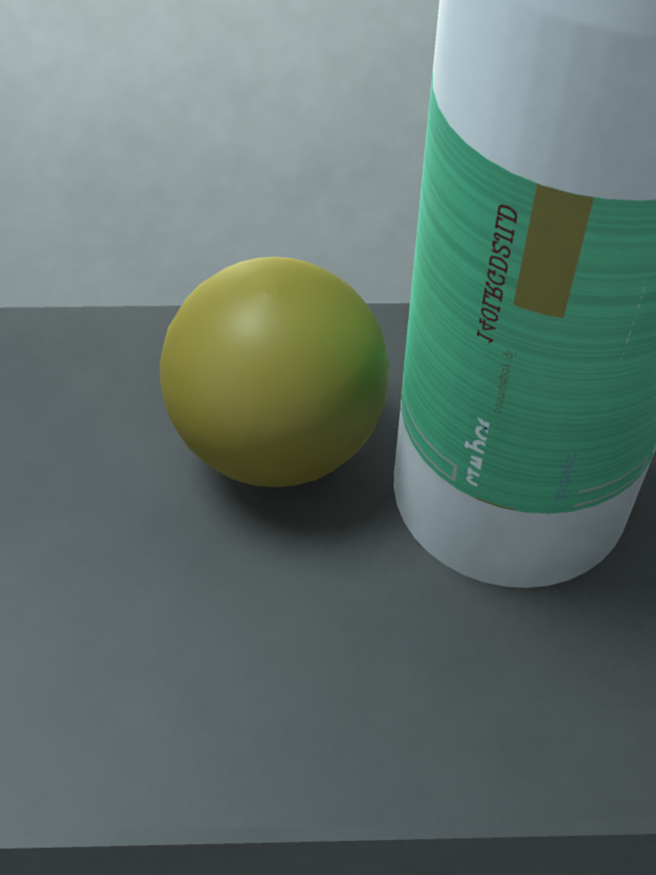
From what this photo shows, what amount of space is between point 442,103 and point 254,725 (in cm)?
17.4

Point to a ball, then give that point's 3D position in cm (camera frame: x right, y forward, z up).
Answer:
(274,372), at (-1.5, 30.9, 1.8)

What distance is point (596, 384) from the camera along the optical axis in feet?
0.869

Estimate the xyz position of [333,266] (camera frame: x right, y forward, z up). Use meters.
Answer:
(0.006, 1.153, 0.177)

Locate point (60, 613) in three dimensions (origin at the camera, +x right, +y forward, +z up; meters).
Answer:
(-0.080, 0.332, -0.052)

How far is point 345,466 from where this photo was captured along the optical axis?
0.366m

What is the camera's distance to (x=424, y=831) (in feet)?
0.961

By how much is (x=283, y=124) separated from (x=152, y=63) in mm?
132

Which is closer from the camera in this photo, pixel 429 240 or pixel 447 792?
pixel 429 240

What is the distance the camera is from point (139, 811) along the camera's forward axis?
11.64 inches

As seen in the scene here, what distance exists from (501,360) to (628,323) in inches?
1.23

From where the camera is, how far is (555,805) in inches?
11.72

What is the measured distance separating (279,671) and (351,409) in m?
0.078

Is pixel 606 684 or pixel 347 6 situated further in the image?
pixel 347 6

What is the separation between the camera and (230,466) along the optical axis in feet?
1.078

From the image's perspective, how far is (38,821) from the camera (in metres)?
0.294

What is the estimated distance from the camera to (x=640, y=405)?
277mm

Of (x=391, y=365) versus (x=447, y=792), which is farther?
(x=391, y=365)
